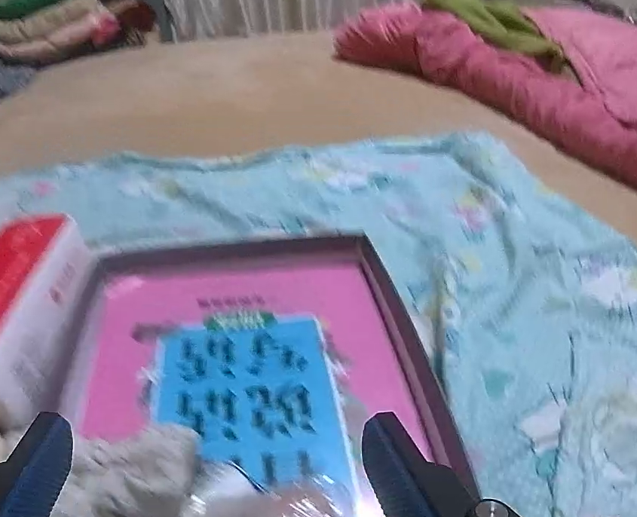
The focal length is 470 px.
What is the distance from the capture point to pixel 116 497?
0.165 m

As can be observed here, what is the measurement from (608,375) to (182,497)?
0.292 m

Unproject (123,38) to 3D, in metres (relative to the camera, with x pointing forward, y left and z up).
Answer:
(1.715, 0.785, 0.970)

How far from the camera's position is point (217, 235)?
45.0 centimetres

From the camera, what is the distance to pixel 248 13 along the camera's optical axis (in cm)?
254.5

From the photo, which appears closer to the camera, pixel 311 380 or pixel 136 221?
pixel 311 380

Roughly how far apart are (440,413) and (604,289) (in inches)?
9.01

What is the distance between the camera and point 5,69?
4.495 feet

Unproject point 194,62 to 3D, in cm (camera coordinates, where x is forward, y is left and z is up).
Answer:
(121.1, 33.0, 56.3)

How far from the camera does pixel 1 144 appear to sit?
2.422ft

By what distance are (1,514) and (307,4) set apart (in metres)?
3.017

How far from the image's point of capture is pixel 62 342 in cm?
27.4

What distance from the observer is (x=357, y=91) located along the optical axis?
2.927 feet

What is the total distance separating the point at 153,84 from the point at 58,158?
458mm

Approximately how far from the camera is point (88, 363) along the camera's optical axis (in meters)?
0.289

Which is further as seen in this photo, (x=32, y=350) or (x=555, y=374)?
(x=555, y=374)

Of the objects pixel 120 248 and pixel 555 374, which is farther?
pixel 120 248
